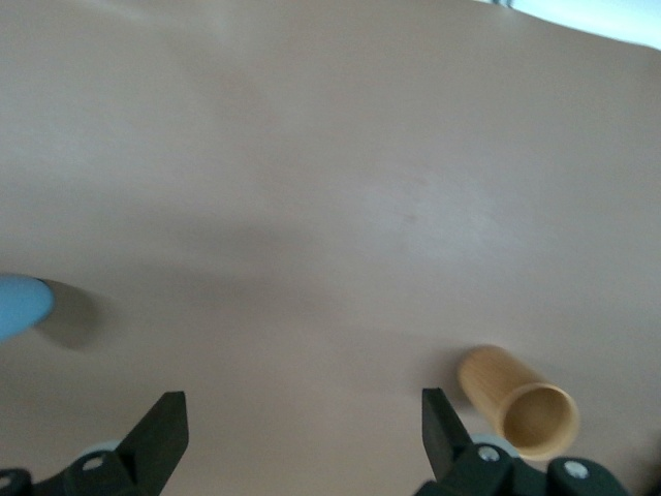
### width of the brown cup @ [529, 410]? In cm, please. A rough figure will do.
7 cm

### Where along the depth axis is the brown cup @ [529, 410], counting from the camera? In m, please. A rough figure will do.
0.46 m

